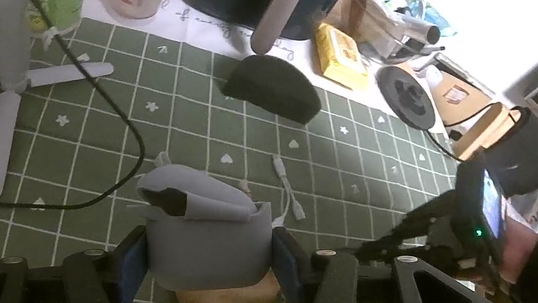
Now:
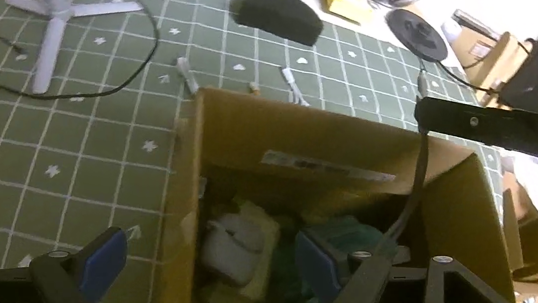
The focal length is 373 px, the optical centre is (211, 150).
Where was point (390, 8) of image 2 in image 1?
[380, 64]
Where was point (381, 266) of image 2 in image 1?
on the gripper
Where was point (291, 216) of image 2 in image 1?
out of view
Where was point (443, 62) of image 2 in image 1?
[430, 130]
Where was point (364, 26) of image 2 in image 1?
[356, 92]
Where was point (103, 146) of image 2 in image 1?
hidden
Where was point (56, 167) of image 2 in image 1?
hidden
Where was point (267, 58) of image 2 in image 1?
[257, 143]
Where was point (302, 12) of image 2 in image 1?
[298, 85]
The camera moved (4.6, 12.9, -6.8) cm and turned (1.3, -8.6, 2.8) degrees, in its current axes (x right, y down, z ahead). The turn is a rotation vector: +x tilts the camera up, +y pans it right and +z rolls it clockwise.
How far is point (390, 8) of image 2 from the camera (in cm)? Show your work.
Match in image 1: (380, 64)
Lens distortion: too large to triangulate
Depth ≈ 69.2 cm
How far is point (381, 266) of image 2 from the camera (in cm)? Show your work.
Match in image 1: it moves with the camera, so can't triangulate
Depth ≈ 8.9 cm
